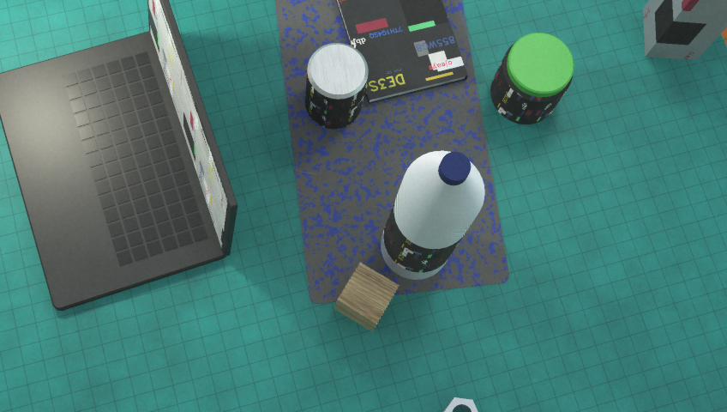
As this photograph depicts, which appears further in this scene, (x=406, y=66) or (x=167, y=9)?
(x=406, y=66)

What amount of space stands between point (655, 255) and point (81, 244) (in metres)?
0.723

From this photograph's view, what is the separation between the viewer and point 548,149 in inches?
53.77

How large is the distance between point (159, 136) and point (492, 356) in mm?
500

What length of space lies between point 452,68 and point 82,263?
0.534 meters

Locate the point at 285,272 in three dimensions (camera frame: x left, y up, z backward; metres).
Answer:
(0.096, -0.083, -1.290)

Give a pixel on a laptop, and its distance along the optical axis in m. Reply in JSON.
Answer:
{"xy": [117, 164], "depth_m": 1.299}

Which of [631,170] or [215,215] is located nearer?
[215,215]

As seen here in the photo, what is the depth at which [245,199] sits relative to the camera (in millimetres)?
1313

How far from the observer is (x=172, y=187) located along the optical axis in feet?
4.257

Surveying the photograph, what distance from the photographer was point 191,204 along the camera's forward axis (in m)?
1.292

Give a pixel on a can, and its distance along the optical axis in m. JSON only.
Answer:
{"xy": [335, 85], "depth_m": 1.247}

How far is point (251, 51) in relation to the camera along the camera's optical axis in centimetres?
137.2

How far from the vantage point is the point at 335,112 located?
1286 millimetres

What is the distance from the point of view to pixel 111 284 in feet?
4.122

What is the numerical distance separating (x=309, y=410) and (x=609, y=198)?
47.5cm

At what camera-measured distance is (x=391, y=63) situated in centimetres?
136.6

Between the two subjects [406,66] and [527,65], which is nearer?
[527,65]

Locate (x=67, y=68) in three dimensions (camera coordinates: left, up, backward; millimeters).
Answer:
(380, 177, -1332)
